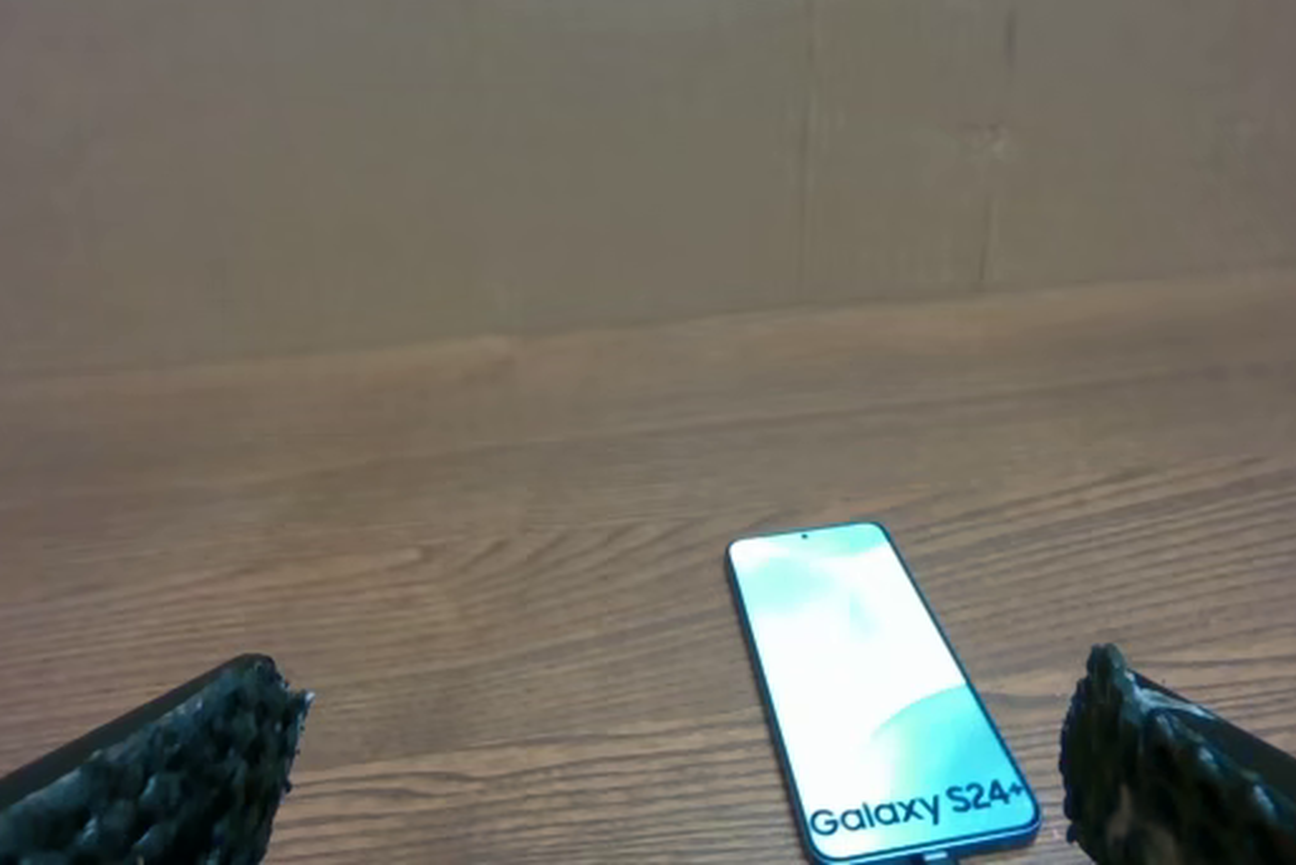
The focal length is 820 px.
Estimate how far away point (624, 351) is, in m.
0.576
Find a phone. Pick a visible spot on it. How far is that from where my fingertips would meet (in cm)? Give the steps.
Where the fingertips would meet: at (682, 703), depth: about 9.5 cm
Phone: at (908, 790), depth: about 26.1 cm
Ahead = object depth - fingertip depth = 26.1 - 9.5 = 16.6 cm
Right of the fingertips: about 7.1 cm
Down from the fingertips: about 8.7 cm
Distance = sqrt(ahead^2 + right^2 + down^2) = sqrt(16.6^2 + 7.1^2 + 8.7^2) = 20.0 cm
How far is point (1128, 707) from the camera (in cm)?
8.6
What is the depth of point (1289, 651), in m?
0.316
